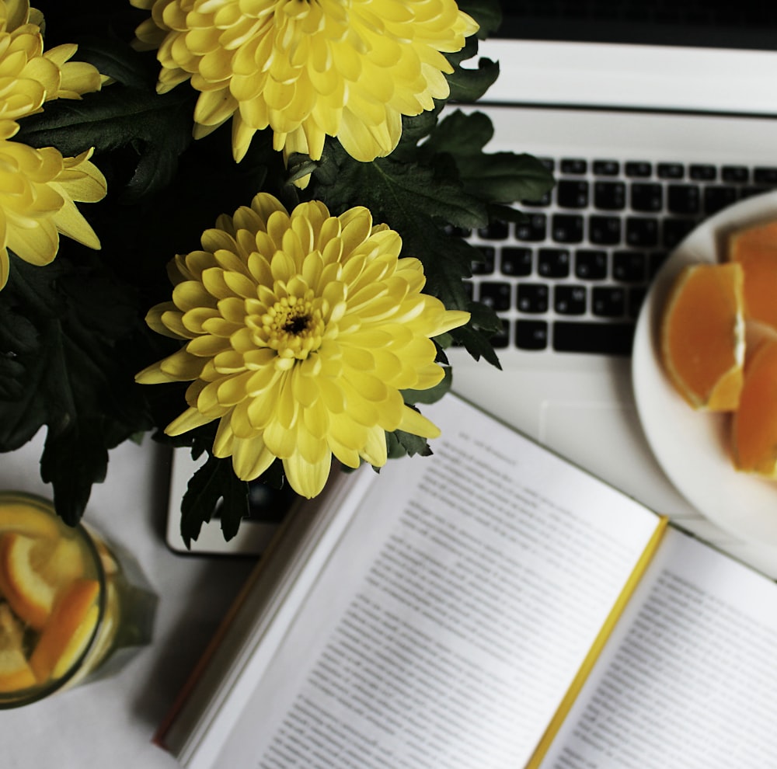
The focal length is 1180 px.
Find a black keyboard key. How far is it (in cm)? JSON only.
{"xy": [593, 337], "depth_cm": 59.4}
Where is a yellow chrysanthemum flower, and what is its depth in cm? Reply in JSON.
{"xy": [300, 339], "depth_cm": 37.3}
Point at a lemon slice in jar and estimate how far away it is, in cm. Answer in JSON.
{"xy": [67, 630], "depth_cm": 50.2}
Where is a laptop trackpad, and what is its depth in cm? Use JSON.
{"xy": [609, 448], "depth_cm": 59.8}
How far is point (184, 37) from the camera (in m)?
0.361
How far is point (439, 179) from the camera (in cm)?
42.4
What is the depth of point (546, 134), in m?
0.600
